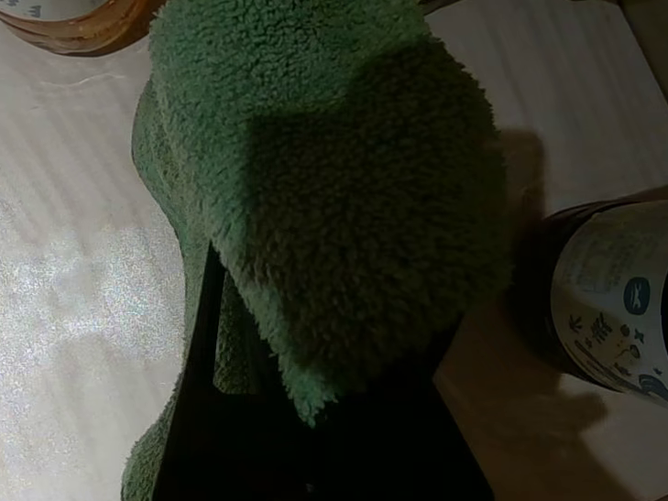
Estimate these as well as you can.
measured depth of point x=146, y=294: 9 inches
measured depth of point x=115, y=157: 9 inches
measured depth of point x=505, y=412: 10 inches
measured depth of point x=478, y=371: 10 inches
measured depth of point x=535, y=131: 10 inches
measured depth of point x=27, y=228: 9 inches
